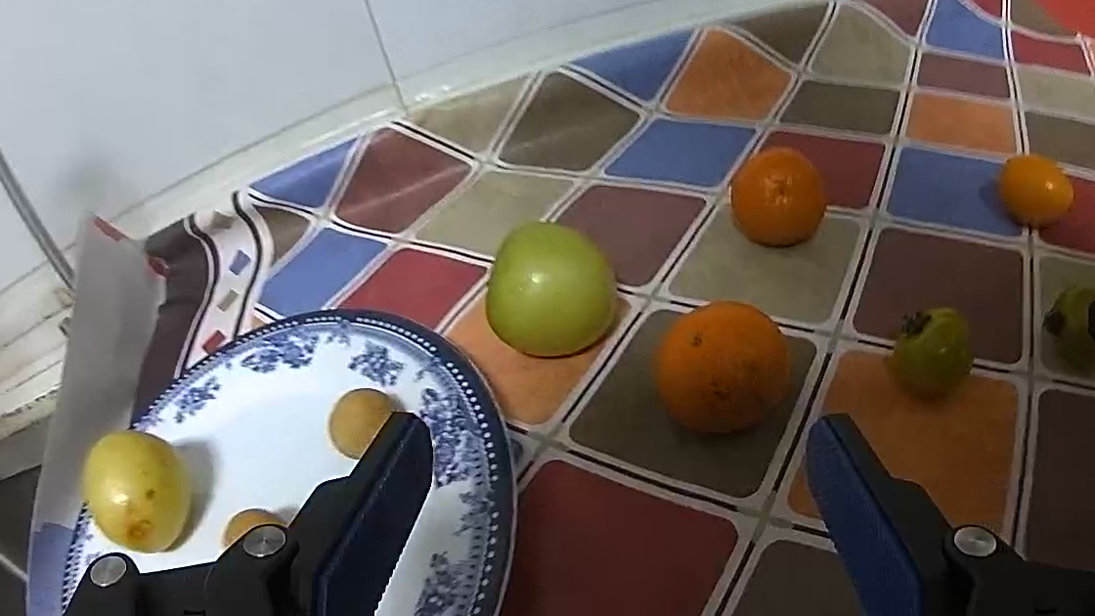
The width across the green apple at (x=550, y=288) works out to 1.9in.
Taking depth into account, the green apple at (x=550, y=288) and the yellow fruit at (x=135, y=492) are 7.0in apart.
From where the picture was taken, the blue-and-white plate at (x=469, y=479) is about 7.0in away.
